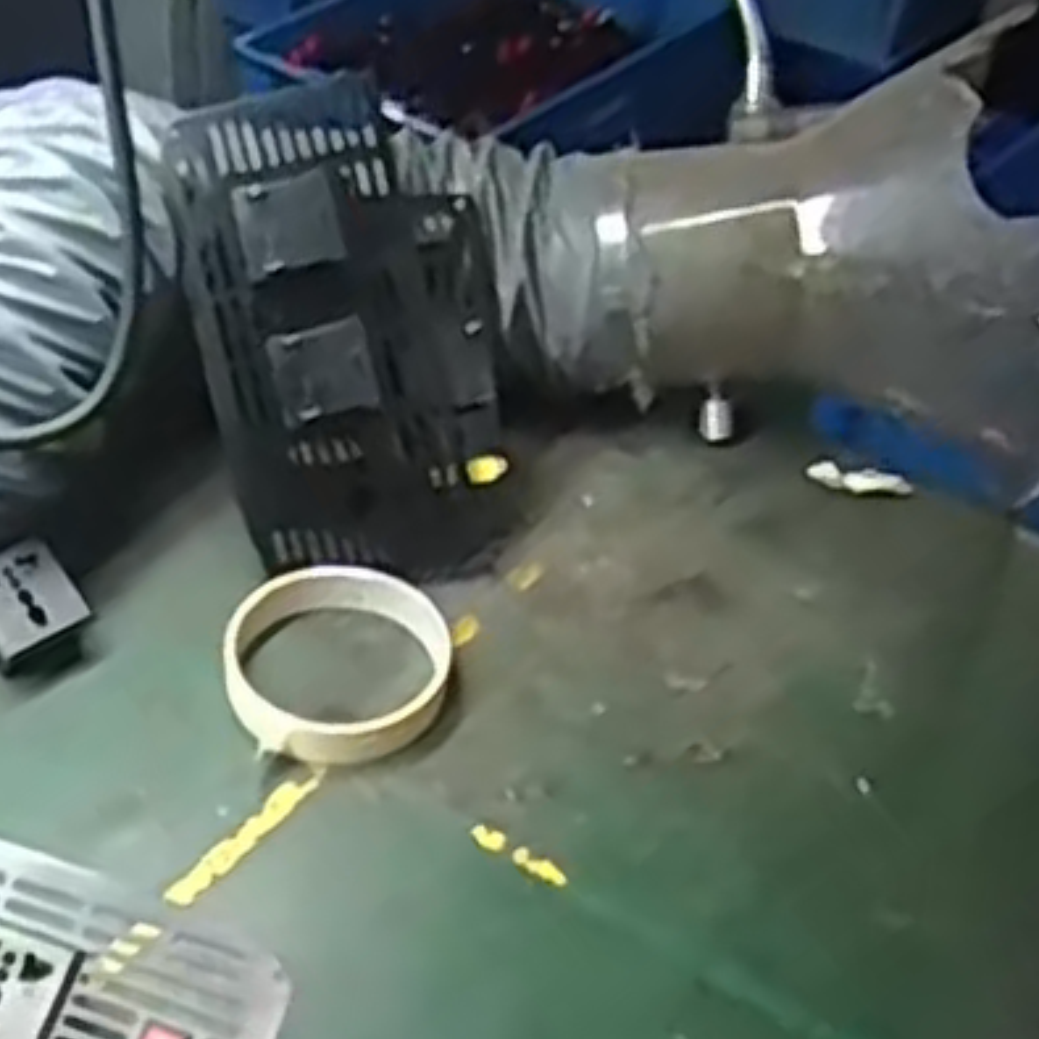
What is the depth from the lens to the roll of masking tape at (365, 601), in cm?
58.1
